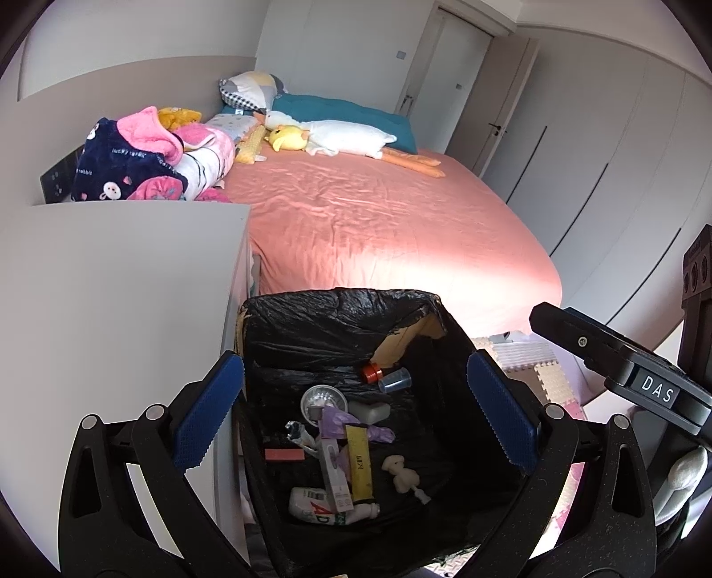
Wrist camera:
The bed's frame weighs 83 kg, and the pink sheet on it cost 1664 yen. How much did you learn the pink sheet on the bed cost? 1664 yen.
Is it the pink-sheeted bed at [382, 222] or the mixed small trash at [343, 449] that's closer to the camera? The mixed small trash
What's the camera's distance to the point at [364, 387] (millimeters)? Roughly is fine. 507 mm
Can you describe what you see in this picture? I see a bedroom with a pink-sheeted bed holding pillows and plush toys, a pile of colourful clothes or blankets on the left, pale wardrobes on the right, and a black-lined box of small items between my gripper's fingers.
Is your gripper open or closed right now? It's open.
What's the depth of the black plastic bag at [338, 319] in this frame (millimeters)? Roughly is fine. 405 mm
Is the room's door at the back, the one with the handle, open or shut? The door is standing open.
